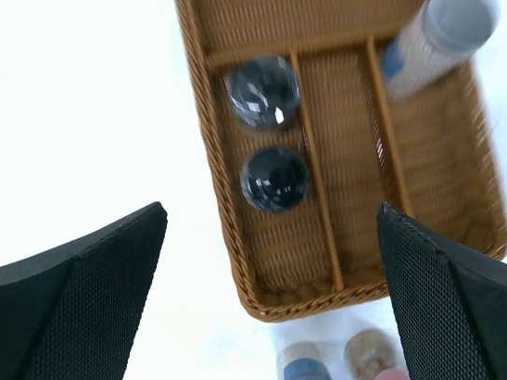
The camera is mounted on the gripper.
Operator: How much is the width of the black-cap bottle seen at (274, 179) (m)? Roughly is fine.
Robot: 0.06 meters
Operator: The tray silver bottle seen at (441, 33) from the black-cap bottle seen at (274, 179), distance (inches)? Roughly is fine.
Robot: 7 inches
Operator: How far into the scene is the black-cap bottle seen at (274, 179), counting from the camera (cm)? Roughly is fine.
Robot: 30 centimeters
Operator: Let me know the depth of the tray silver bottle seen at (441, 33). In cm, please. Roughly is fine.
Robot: 29 centimeters
